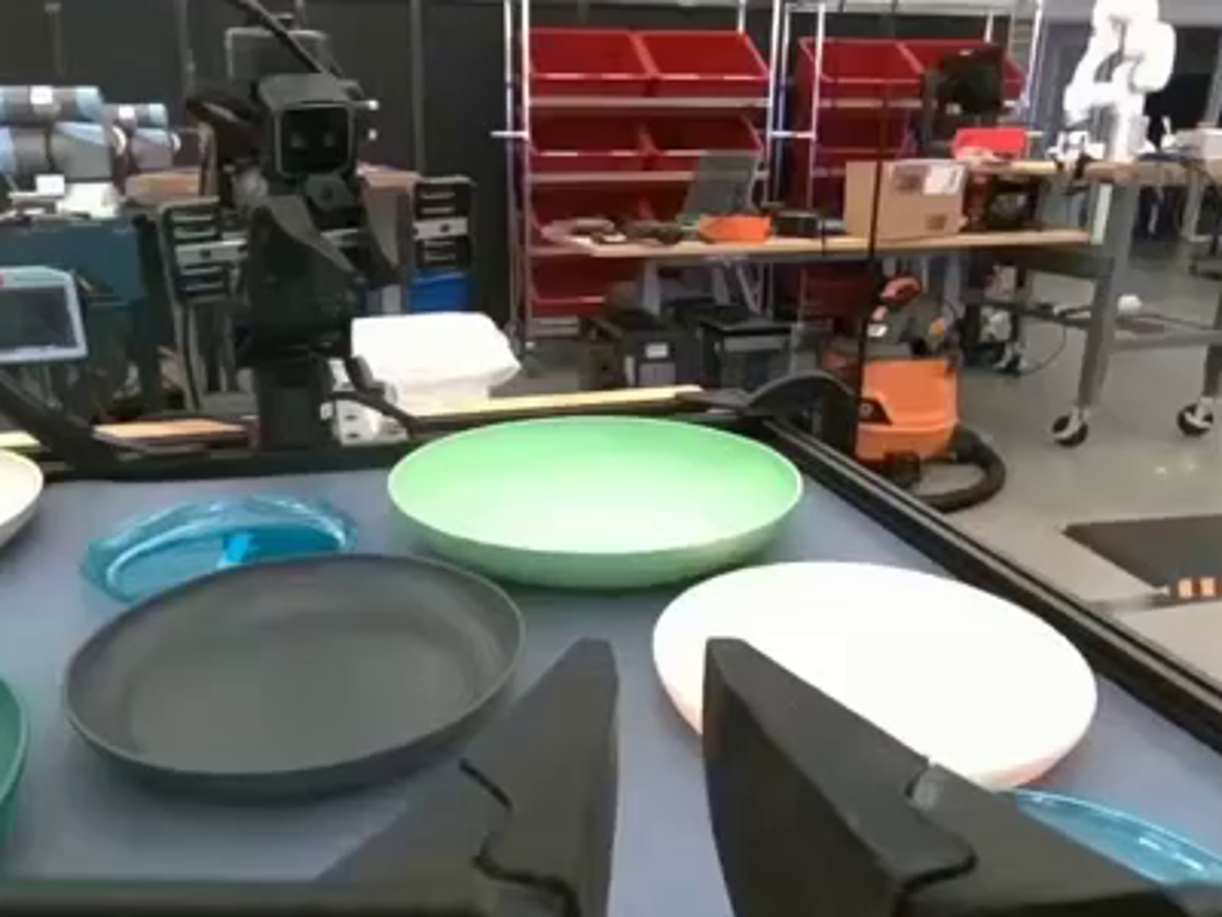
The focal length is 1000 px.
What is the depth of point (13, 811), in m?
0.341
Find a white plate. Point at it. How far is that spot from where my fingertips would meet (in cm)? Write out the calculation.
Where the fingertips would meet: at (649, 680), depth: about 10.9 cm
White plate: at (914, 649), depth: about 46.2 cm
Forward = object depth - fingertip depth = 46.2 - 10.9 = 35.3 cm
Right of the fingertips: about 15.8 cm
Down from the fingertips: about 4.6 cm
Straight-line distance = sqrt(forward^2 + right^2 + down^2) = sqrt(35.3^2 + 15.8^2 + 4.6^2) = 38.9 cm
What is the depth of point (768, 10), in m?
4.151
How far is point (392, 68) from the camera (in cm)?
393.9
